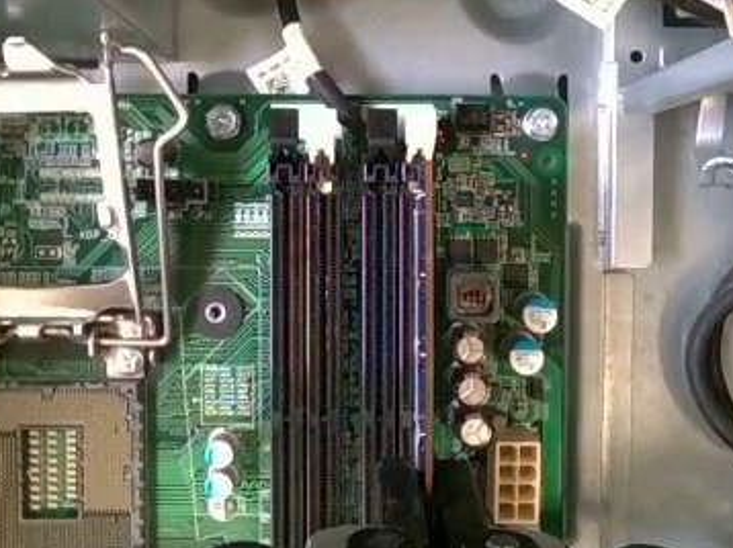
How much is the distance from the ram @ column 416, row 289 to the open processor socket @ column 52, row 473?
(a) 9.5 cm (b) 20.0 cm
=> a
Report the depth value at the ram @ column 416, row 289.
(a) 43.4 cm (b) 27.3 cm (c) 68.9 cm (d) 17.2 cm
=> d
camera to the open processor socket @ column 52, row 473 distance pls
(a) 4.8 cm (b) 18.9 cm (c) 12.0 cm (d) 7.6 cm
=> b
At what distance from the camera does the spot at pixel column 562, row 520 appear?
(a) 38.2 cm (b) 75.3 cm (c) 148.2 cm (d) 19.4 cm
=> d
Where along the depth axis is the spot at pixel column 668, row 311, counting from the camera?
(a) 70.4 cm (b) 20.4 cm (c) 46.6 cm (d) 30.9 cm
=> b
